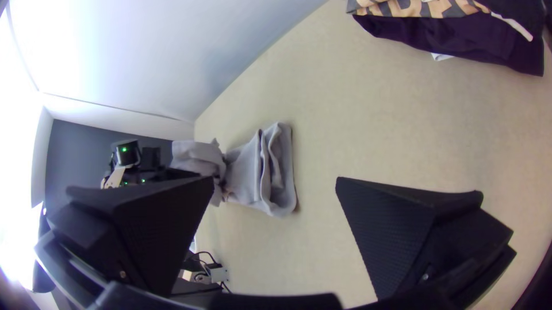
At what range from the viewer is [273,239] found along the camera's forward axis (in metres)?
0.40

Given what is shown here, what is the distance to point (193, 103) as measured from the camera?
1047 mm

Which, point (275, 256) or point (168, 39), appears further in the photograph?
point (168, 39)

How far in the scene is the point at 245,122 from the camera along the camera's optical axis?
56.1cm

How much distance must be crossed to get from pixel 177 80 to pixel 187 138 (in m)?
0.93

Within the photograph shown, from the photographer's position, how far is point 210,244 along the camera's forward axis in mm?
664

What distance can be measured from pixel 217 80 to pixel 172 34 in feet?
1.09

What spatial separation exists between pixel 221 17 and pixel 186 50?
0.21 meters

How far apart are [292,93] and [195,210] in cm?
37.3

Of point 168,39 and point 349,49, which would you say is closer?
point 349,49

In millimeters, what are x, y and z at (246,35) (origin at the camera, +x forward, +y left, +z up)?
(624, 105, 333)

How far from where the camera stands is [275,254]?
0.39 metres

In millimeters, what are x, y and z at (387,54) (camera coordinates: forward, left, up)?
(262, -178, 123)

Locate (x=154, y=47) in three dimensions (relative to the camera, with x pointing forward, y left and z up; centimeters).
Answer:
(59.8, 46.6, 32.2)

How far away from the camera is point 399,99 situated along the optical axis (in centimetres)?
24.4

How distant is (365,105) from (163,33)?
0.67 meters

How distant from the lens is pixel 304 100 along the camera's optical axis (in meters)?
0.40

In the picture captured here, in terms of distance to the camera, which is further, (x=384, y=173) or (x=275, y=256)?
(x=275, y=256)

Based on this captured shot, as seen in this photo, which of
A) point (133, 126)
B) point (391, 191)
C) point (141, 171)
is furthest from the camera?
point (133, 126)

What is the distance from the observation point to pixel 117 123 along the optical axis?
3.856ft

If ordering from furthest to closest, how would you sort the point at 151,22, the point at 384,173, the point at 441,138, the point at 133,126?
1. the point at 133,126
2. the point at 151,22
3. the point at 384,173
4. the point at 441,138

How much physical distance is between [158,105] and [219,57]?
0.59 meters

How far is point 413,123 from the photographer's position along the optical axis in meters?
0.22
